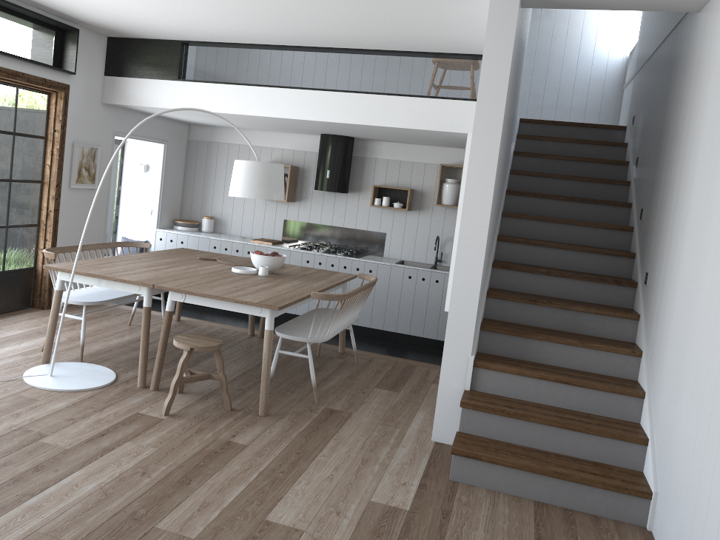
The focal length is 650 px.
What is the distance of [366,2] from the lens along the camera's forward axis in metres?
4.45

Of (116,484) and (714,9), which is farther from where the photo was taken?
(714,9)

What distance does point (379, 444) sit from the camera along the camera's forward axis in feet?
13.6

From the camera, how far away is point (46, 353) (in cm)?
474

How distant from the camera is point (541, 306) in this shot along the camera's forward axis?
4.65 m

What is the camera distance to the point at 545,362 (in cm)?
441

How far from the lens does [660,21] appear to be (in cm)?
540

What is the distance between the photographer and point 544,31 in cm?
737

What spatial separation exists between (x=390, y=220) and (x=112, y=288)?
4.08m

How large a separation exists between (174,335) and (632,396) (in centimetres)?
392

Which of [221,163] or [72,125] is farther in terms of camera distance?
[221,163]

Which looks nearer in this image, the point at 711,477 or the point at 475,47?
the point at 711,477

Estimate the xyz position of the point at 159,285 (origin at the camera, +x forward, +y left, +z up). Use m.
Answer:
(4.44, 1.38, -0.11)

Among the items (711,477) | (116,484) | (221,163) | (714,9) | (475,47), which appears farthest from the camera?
(221,163)

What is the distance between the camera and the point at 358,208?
26.5 feet

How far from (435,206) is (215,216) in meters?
2.90

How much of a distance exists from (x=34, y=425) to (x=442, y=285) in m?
4.64

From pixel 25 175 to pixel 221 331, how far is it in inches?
94.7

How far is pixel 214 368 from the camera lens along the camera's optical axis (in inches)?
206

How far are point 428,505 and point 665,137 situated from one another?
9.60ft

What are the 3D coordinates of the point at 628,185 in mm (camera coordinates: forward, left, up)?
(5707, -2280, 726)

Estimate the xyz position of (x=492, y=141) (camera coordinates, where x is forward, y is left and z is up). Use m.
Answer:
(4.07, -0.81, 0.80)

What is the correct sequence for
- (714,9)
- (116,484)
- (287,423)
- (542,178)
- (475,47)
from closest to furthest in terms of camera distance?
(116,484) < (714,9) < (287,423) < (475,47) < (542,178)
